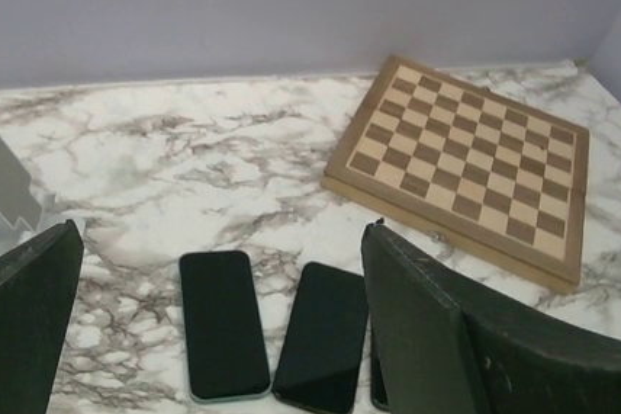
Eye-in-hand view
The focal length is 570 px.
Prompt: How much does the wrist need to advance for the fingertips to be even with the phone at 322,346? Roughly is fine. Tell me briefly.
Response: 0.12 metres along the approach axis.

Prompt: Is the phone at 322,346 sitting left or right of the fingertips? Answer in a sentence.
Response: The answer is right.

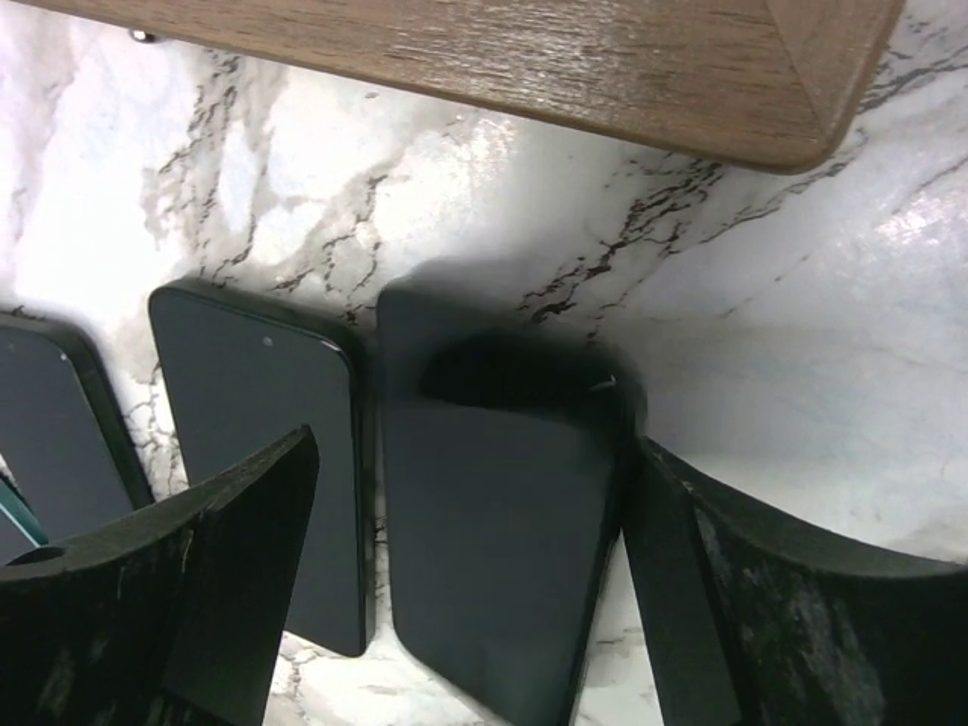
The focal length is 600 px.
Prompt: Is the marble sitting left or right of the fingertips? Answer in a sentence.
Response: The answer is right.

